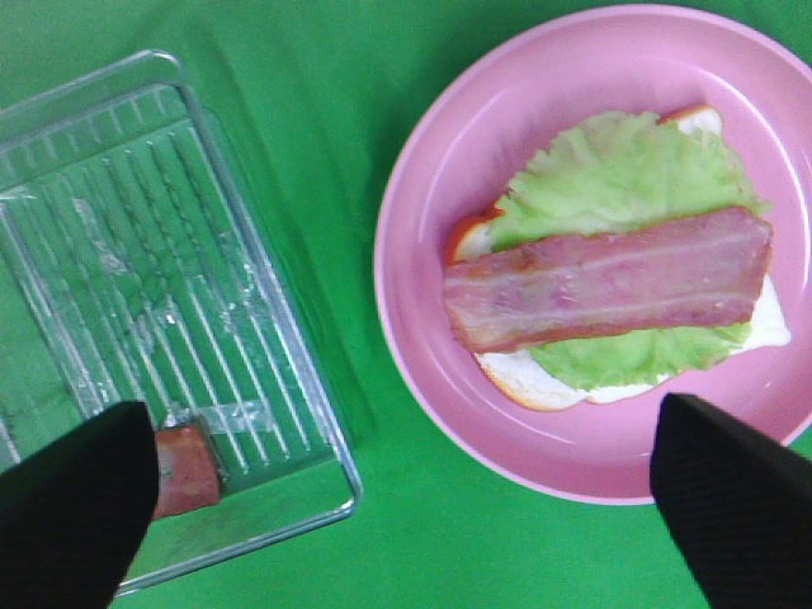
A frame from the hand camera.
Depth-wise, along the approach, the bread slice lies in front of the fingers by 14 cm.
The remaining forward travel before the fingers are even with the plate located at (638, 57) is 18 cm.
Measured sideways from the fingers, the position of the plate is 10 cm to the right.
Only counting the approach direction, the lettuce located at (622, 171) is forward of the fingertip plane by 16 cm.
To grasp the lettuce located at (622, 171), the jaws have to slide right.
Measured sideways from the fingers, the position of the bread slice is 5 cm to the right.
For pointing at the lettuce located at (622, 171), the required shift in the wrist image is up.
